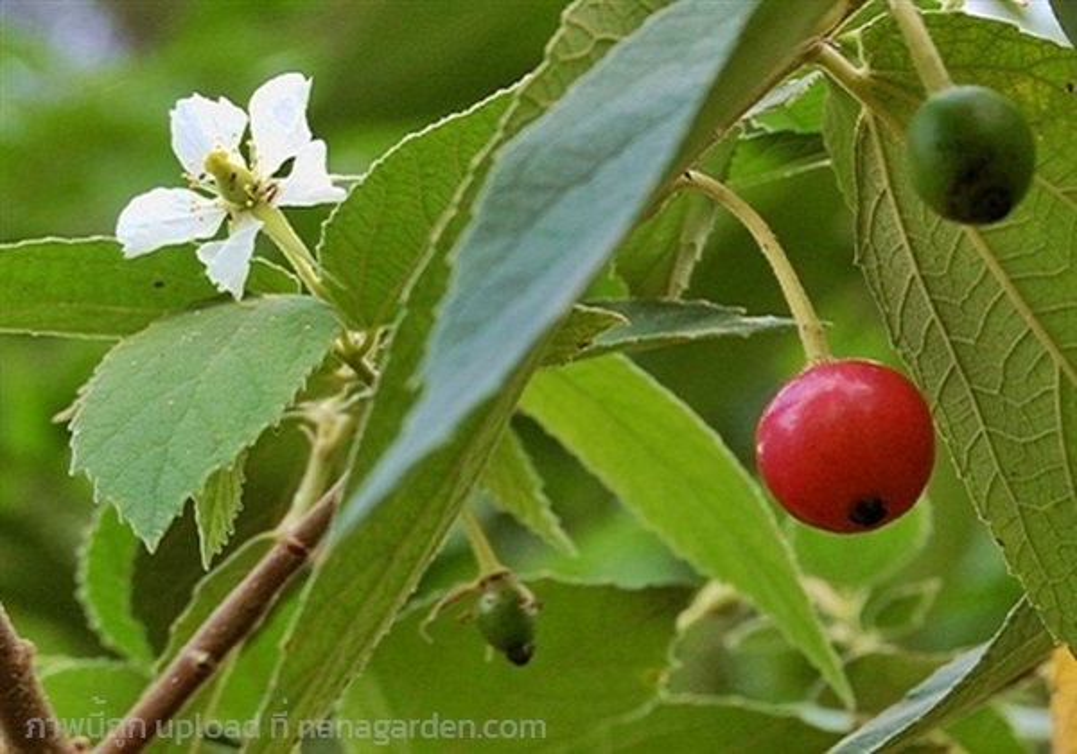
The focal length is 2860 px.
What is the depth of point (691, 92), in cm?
16.1
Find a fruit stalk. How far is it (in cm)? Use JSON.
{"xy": [776, 264], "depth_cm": 21.3}
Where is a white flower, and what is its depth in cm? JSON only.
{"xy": [232, 178], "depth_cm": 23.2}
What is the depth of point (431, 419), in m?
0.15
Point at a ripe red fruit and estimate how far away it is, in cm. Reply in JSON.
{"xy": [846, 446], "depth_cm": 19.9}
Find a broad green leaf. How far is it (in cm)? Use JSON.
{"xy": [679, 487], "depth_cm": 27.6}
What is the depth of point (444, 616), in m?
0.28
